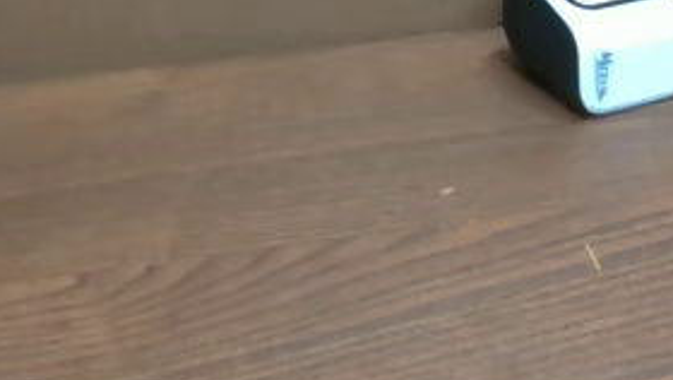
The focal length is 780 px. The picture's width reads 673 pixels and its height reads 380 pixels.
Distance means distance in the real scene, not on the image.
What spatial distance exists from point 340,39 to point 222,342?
34.4 cm

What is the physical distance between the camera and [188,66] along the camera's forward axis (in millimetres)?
614

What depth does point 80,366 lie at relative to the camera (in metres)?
0.345

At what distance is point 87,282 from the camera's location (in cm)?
39.3

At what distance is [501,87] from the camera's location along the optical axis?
0.542 metres

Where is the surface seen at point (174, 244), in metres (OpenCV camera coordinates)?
(-0.086, 0.028, 0.416)

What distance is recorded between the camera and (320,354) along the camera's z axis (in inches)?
13.38

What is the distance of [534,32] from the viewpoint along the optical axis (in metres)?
0.519

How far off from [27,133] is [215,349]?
0.271 meters

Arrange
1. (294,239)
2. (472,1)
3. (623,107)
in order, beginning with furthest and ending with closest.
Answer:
1. (472,1)
2. (623,107)
3. (294,239)

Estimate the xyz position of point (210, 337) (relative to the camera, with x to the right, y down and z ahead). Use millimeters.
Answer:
(-57, 66, 353)

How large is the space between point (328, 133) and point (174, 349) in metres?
0.201

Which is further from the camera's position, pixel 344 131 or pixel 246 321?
pixel 344 131

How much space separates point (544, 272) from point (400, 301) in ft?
0.235

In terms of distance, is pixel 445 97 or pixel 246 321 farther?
pixel 445 97

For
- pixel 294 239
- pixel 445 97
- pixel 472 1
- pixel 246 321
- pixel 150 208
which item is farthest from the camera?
pixel 472 1

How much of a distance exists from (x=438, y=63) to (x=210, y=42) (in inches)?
7.22

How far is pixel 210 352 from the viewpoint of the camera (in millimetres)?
346

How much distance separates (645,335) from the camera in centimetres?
33.6

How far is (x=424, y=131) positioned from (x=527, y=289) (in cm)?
16.1

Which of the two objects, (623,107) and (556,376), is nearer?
(556,376)

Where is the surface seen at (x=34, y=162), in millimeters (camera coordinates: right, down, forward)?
(-193, -18, 500)

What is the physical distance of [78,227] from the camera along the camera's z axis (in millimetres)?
435
